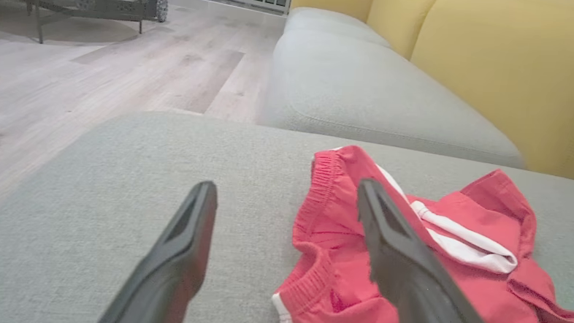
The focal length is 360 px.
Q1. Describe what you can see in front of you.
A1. A crumpled red garment with white trim and a white drawstring lies on a grey sofa seat, near my two dark gripper fingers. The sofa has yellow back cushions. Behind it is a pale wood-look floor with part of a dark piece of furniture at the top left.

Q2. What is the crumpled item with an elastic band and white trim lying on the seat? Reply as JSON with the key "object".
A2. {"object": "piece of clothing"}

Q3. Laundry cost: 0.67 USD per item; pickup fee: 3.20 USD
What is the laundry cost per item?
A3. 0.67 USD

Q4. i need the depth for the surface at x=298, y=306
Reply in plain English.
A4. 21.5cm.

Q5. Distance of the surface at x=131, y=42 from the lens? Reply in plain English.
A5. Roughly 219.0cm from the viewpoint.

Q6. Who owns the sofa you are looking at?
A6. Can't tell from the photo.

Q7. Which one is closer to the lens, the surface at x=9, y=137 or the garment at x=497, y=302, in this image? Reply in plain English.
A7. Going with the garment at x=497, y=302.

